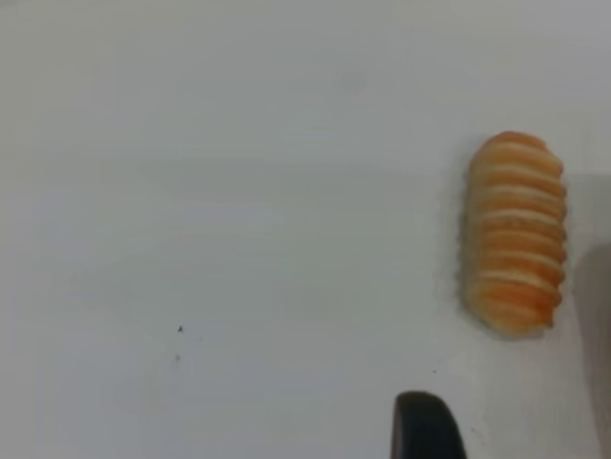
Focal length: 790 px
Of the bread at column 515, row 234 and the spot at pixel column 332, row 14, the more remote from the camera is the spot at pixel column 332, row 14.
The extra depth of the spot at pixel column 476, row 191 over the spot at pixel column 166, row 444 is 7.4 cm.
The distance between the lens and the spot at pixel column 70, row 196 is 55.4 cm.
